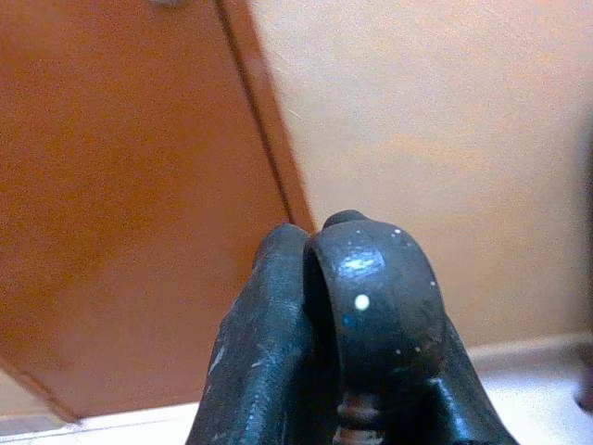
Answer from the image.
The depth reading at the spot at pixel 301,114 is 51 centimetres.
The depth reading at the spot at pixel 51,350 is 85 centimetres.
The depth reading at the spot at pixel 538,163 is 53 centimetres.
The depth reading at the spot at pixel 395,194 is 57 centimetres.
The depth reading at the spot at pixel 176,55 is 47 centimetres.
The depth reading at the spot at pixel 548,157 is 53 centimetres.
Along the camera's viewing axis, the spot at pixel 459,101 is 49 centimetres out.
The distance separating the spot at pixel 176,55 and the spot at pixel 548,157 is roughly 52 centimetres.
